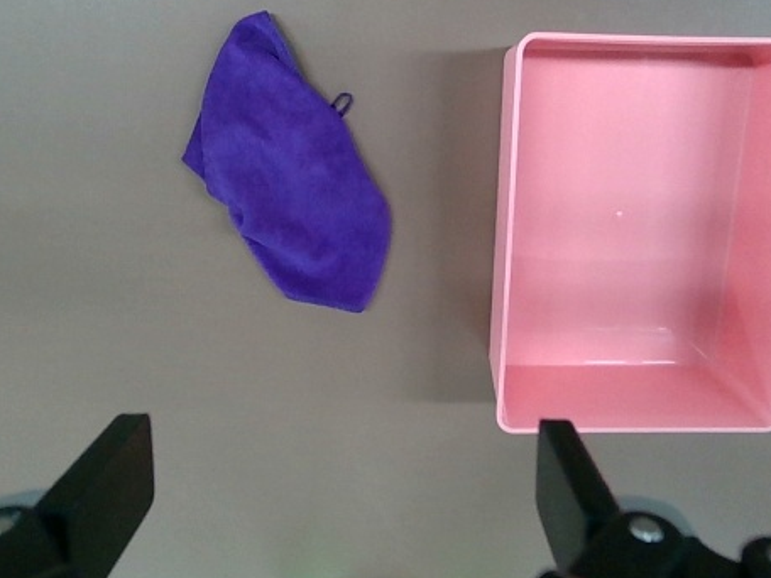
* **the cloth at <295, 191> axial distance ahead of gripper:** 420 mm.
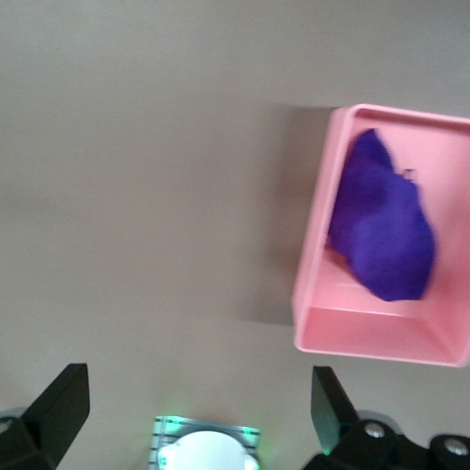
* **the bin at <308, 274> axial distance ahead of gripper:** 320 mm.
